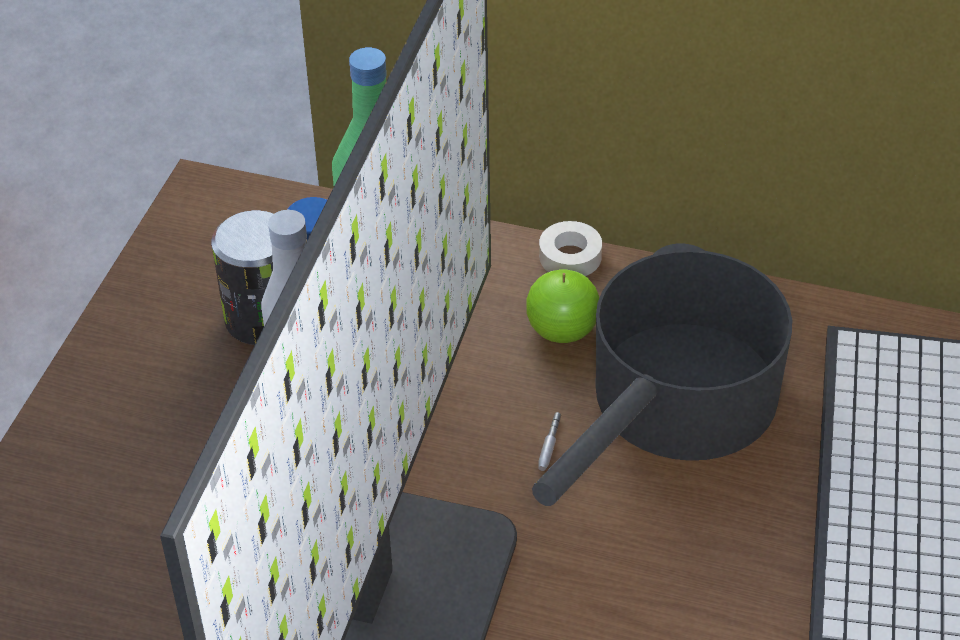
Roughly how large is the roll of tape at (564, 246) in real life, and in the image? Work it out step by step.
Real span ≈ 6.1 cm
Endpoints: (539, 244), (601, 250)
Span in pixels = sqrt((601 - 539)^2 + (250 - 244)^2) = 62 px
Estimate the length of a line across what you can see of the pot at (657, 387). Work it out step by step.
Real span ≈ 16.1 cm
Endpoints: (596, 366), (768, 426)
Span in pixels = sqrt((768 - 596)^2 + (426 - 366)^2) = 182 px
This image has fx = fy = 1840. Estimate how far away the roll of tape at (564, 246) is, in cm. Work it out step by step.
Depth = focal length * real span / span in pixels = 1840 * 6.1 / 62 = 181.0 cm
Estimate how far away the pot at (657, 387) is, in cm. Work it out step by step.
Depth = focal length * real span / span in pixels = 1840 * 16.1 / 182 = 162.8 cm
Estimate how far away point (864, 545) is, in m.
1.522
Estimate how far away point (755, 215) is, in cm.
219.9
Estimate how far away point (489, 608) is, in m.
1.491
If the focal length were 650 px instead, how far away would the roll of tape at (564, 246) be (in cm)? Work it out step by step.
Depth = focal length * real span / span in pixels = 650 * 6.1 / 62 = 64.0 cm
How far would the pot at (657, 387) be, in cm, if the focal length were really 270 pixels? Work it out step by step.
Depth = focal length * real span / span in pixels = 270 * 16.1 / 182 = 23.9 cm
